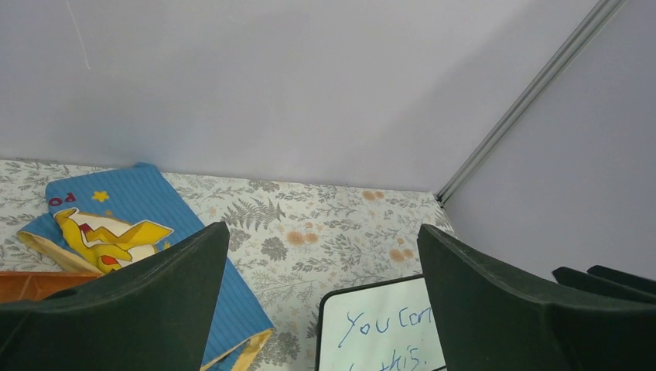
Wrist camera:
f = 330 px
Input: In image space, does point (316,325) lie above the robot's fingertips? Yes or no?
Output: No.
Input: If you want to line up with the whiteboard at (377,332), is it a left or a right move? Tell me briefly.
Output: The side of the gripper that the whiteboard at (377,332) is on is the right.
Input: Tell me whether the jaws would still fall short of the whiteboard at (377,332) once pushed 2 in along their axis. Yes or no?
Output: Yes.
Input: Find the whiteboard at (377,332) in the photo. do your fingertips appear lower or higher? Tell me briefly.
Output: In the photo, the fingertips appear higher than the whiteboard at (377,332).
